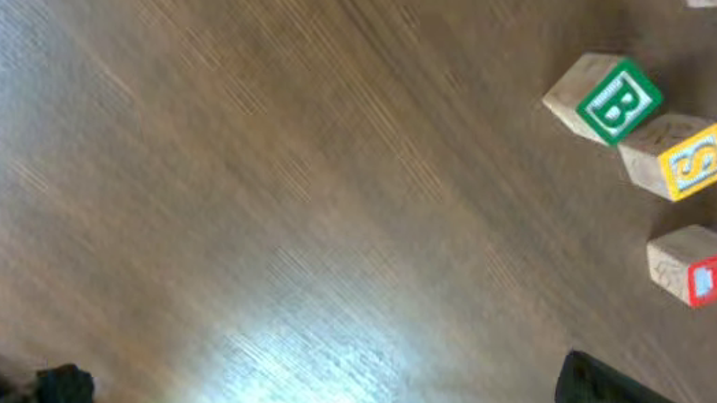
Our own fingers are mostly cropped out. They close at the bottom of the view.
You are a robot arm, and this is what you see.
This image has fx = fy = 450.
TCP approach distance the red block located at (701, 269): 5in
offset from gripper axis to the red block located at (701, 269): right: 9in, down: 2in
